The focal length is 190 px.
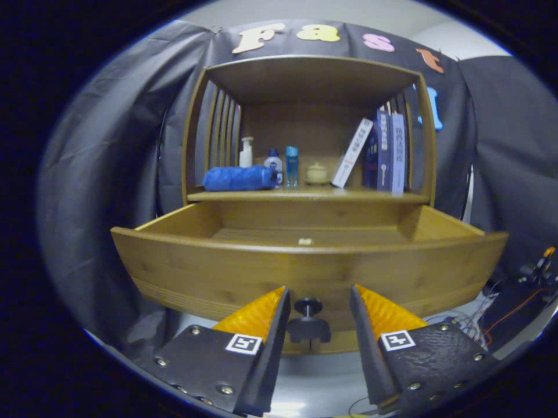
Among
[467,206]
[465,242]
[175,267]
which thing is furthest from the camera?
[467,206]

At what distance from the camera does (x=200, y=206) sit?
1.333 feet

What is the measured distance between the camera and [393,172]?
41.8cm

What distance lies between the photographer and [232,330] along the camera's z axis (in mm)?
79

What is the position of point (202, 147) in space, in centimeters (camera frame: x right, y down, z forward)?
(-33.3, -29.3, 71.8)

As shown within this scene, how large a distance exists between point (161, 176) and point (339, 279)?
81.6 centimetres

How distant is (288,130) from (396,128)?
0.390 meters

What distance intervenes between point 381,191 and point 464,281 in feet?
1.107

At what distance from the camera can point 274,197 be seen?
361 millimetres

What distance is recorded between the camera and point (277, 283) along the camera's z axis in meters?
0.152

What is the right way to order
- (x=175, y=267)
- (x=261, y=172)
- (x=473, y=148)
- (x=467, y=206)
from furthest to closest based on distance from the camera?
(x=467, y=206) → (x=473, y=148) → (x=261, y=172) → (x=175, y=267)

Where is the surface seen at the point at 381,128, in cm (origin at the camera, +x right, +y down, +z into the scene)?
(26.4, -26.0, 42.2)

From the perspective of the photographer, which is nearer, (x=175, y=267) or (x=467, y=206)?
(x=175, y=267)

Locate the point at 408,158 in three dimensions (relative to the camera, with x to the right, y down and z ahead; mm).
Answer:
(328, -160, 395)

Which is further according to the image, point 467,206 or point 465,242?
point 467,206

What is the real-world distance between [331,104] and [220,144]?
0.446 metres

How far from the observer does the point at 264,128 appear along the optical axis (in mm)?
664

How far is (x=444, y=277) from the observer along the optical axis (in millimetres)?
127

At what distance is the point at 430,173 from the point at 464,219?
954 mm

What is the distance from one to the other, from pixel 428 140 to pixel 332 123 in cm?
40.7

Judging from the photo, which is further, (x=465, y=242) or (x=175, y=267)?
(x=175, y=267)

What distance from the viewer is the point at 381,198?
33.2cm

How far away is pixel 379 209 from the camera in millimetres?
438
